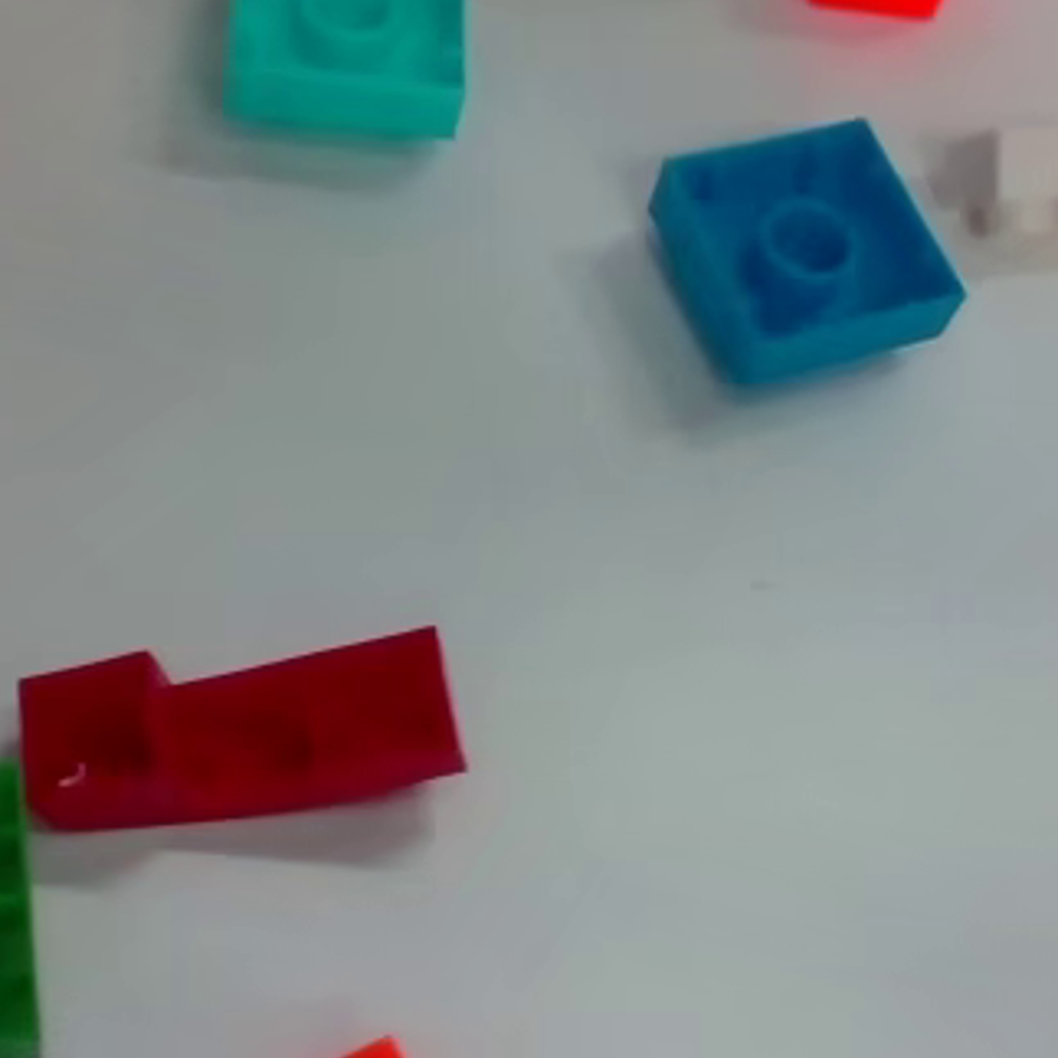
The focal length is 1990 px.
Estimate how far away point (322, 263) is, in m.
0.264
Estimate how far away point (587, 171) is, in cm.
27.8
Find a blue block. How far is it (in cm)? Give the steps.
Location: (807, 260)
Edge pixels: (677, 287), (918, 211)
Apparent span = sqrt((918 - 677)^2 + (287 - 211)^2) = 253 px
True span: about 3.4 cm
Distance = focal length * true span / apparent span = 1990 * 3.4 / 253 = 26.7 cm
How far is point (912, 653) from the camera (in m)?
0.252
